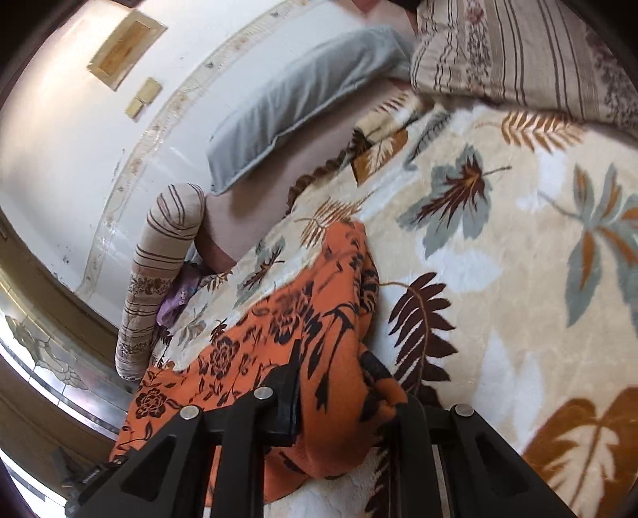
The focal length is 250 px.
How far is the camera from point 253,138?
444 mm

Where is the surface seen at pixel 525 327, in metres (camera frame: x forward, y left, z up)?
(0.116, -0.130, -0.030)

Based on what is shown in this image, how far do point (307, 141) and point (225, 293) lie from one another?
40.8 cm

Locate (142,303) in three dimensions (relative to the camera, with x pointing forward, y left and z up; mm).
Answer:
(545, 507, -63)

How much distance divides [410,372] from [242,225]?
0.546 metres

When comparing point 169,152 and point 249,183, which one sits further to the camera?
point 169,152

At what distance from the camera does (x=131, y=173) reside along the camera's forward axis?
67.9 centimetres

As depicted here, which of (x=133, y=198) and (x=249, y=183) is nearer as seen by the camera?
(x=249, y=183)

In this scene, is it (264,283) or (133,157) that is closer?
(264,283)

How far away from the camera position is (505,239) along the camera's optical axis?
0.160 metres

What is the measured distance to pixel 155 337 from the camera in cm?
67.9

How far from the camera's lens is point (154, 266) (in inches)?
20.07

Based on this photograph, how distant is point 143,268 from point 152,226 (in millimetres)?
116

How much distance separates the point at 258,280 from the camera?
461 millimetres

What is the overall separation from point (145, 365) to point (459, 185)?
3.459 feet

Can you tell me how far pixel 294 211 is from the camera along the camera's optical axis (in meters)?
0.538

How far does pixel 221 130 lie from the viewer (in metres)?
0.460
